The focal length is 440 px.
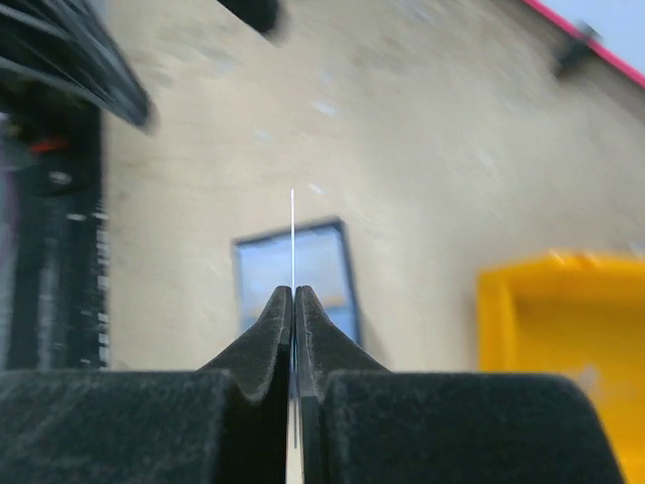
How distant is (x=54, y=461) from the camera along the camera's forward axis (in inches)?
1.13

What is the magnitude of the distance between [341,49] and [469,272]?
0.262m

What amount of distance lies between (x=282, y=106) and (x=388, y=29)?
0.133 m

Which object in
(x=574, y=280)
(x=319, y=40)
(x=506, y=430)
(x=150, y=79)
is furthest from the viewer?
(x=150, y=79)

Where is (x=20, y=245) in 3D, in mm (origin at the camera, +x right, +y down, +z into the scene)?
(-330, 4, 457)

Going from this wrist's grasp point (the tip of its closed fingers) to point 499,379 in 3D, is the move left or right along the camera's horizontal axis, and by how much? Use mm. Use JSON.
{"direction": "right", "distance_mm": 24}

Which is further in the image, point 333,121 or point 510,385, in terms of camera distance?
point 333,121

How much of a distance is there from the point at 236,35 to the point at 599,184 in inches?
15.43

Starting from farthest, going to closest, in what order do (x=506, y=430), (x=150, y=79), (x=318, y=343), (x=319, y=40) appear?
1. (x=150, y=79)
2. (x=319, y=40)
3. (x=318, y=343)
4. (x=506, y=430)

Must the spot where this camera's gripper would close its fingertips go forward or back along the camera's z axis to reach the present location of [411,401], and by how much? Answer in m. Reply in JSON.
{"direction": "back", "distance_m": 0.116}

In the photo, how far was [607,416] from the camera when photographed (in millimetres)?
313

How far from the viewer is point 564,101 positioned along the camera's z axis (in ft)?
1.288

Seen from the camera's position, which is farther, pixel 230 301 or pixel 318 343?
pixel 230 301

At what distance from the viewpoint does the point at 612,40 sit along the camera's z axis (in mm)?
361

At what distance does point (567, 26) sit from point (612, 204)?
0.509 ft

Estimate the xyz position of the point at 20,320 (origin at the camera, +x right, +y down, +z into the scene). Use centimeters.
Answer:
(-31.0, 8.0, 42.7)

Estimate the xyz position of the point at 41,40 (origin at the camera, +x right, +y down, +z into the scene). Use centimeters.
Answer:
(-9.4, -6.7, 14.1)

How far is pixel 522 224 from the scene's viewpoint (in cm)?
36.6

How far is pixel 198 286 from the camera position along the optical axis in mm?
405

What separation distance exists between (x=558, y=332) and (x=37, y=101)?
527 mm

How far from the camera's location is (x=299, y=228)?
1.321ft

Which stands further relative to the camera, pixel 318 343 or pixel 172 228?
pixel 172 228

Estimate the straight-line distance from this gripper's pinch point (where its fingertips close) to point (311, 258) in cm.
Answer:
23.7

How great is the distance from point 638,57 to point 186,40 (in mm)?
441

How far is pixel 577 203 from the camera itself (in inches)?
14.30

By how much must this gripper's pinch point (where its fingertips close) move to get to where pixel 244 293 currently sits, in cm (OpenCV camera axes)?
(-6.0, 2.8, 23.6)

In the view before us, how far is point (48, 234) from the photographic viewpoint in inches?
17.86
